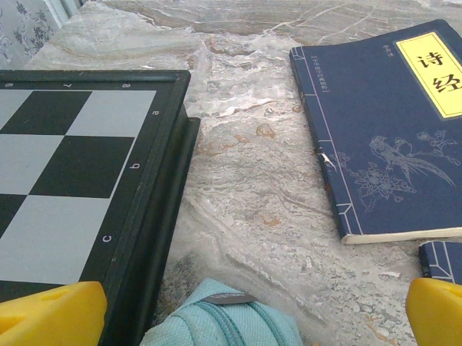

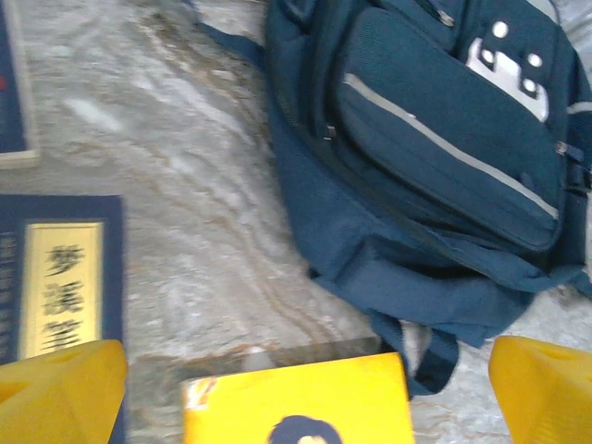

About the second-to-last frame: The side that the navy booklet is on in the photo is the right.
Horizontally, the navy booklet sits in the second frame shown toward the left.
